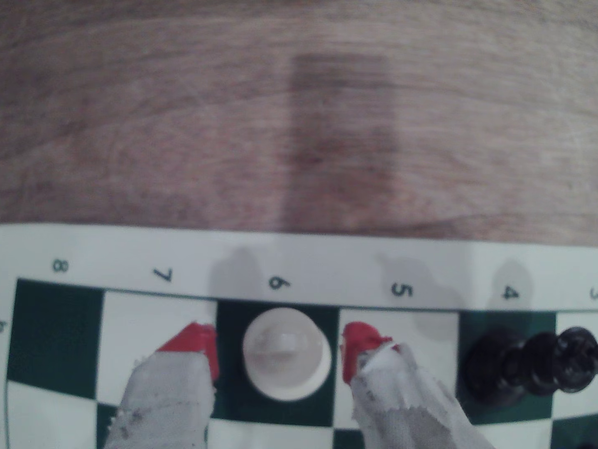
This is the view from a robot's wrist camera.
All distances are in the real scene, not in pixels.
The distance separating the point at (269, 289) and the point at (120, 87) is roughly 9.8 centimeters.
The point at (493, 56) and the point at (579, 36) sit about 5.9 centimeters from each other.
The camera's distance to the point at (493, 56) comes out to 18.6 centimeters.
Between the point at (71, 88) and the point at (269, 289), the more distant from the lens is the point at (71, 88).
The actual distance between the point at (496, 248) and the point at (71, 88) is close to 17.1 centimeters.
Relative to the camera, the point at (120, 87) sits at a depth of 18.2 centimeters.
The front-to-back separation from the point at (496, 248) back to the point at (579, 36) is 3.2 centimeters.
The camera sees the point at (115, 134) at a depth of 17.5 centimeters.
